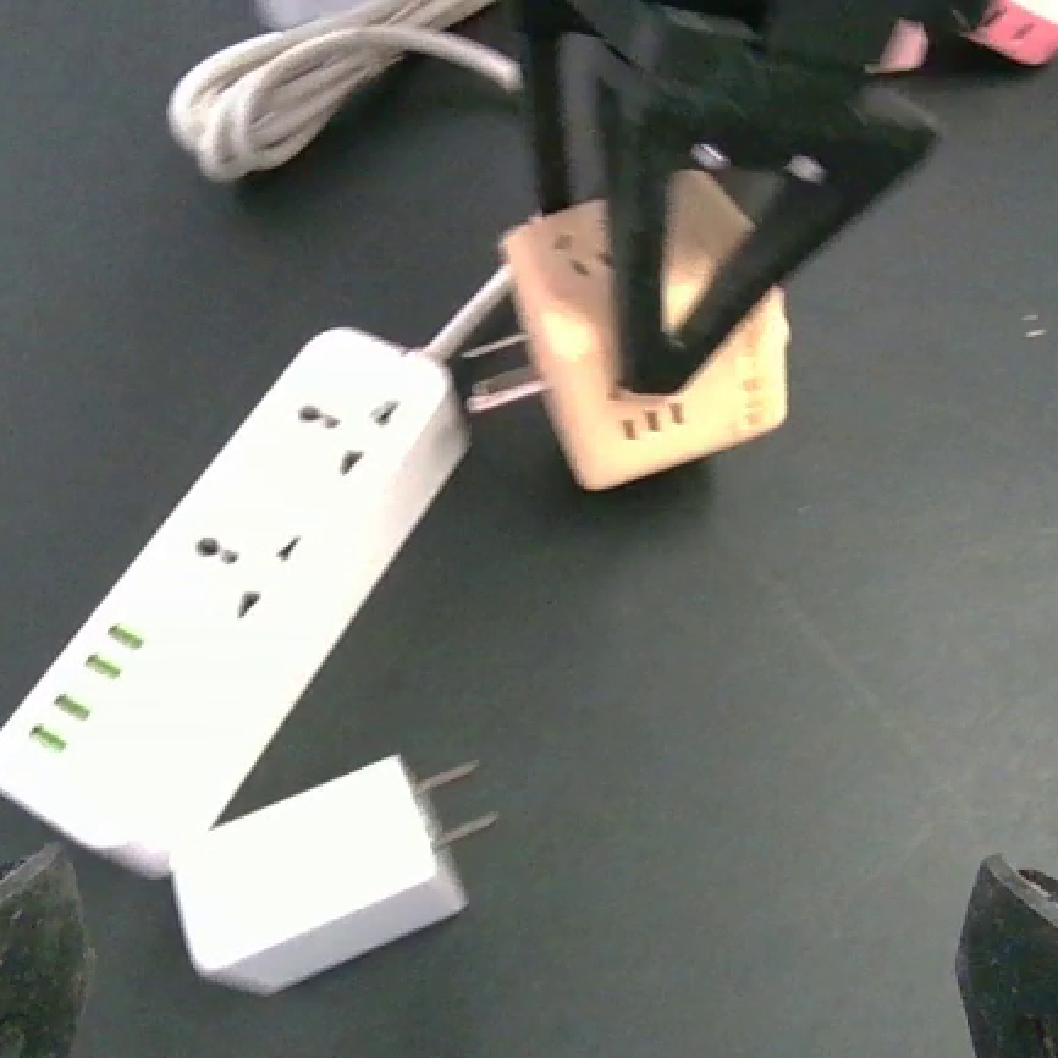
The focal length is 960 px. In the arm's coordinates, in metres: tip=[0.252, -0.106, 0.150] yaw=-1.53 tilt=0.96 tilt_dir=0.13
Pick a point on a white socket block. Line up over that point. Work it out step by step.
White socket block: pixel (304, 885)
Spot straight below the gripper: (613, 1040)
Error right in the picture ≈ -0.060 m
Error up in the picture ≈ 0.025 m
Picture right, in the arm's axes = (cos(yaw), sin(yaw)) = (cos(-1.53), sin(-1.53)) = (0.041, -0.999)
Picture up, in the arm's axes = (-sin(yaw), cos(yaw)) = (0.999, 0.041)
Move = error right × picture right + error up × picture up = -0.060 × (0.041, -0.999) + 0.025 × (0.999, 0.041) = (0.023, 0.061) m
New position = tip + move = (0.252, -0.106) + (0.023, 0.061) = (0.275, -0.045) m
Distance to move = √(0.023² + 0.061²) = 0.065 m
Lined up already (within 0.02 m)? 0.065 ≥ 0.02, so no
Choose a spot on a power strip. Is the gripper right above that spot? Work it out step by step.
Power strip: pixel (162, 702)
Spot straight below the gripper: (613, 1040)
Error right in the picture ≈ -0.108 m
Error up in the picture ≈ 0.074 m
Picture right, in the arm's axes = (cos(yaw), sin(yaw)) = (cos(-1.53), sin(-1.53)) = (0.041, -0.999)
Picture up, in the arm's axes = (-sin(yaw), cos(yaw)) = (0.999, 0.041)
Move = error right × picture right + error up × picture up = -0.108 × (0.041, -0.999) + 0.074 × (0.999, 0.041) = (0.069, 0.111) m
New position = tip + move = (0.252, -0.106) + (0.069, 0.111) = (0.321, 0.005) m
Distance to move = √(0.069² + 0.111²) = 0.131 m
Lined up (within 0.02 m)? 0.131 ≥ 0.02, so no
